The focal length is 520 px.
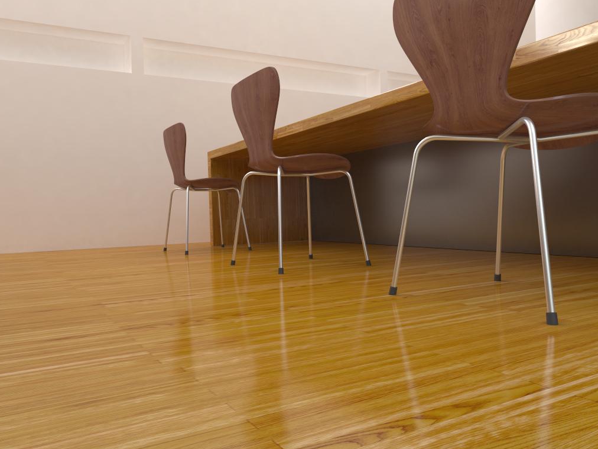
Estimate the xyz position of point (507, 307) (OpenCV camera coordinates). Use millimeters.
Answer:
(409, 163, 1027)

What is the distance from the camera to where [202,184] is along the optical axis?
9.24 ft

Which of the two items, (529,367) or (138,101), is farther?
(138,101)

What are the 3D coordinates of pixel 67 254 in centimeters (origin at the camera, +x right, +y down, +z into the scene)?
(-134, 17, 304)

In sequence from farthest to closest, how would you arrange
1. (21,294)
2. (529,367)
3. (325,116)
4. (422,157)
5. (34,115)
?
(34,115), (422,157), (325,116), (21,294), (529,367)

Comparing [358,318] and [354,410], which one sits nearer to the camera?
[354,410]

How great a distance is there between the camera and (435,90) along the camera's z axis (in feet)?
3.69

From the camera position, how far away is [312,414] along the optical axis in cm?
51

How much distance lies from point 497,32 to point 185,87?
10.5 ft

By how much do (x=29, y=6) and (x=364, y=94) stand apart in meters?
2.82

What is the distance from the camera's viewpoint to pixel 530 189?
216 cm

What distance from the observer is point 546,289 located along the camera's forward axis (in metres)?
0.88

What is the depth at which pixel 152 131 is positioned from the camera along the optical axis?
373 centimetres

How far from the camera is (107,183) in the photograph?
3581 mm

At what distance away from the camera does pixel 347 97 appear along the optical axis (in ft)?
15.0

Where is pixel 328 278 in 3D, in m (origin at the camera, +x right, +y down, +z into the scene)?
(0.09, 0.16, 1.57)

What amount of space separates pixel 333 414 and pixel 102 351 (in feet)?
1.40

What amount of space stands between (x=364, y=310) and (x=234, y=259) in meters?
1.09

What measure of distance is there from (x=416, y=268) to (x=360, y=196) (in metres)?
1.47

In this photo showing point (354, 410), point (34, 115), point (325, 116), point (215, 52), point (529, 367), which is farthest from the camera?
point (215, 52)

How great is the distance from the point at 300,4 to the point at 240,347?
407cm

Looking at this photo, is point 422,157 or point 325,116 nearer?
point 325,116

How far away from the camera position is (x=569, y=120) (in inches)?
40.0
